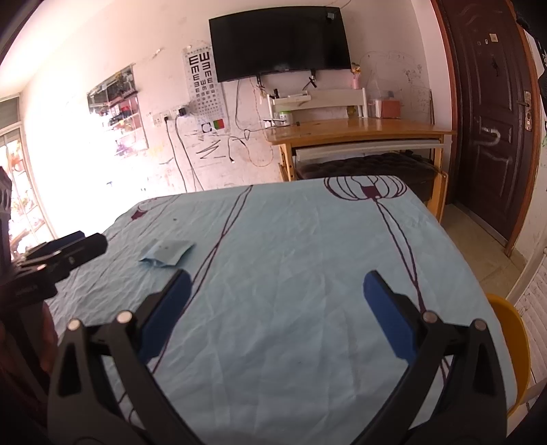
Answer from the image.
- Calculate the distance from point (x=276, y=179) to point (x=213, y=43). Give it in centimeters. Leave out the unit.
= 117.8
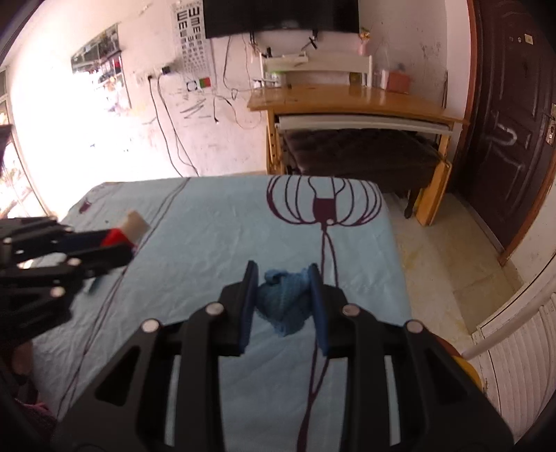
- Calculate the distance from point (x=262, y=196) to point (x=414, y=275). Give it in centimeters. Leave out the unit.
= 106.7
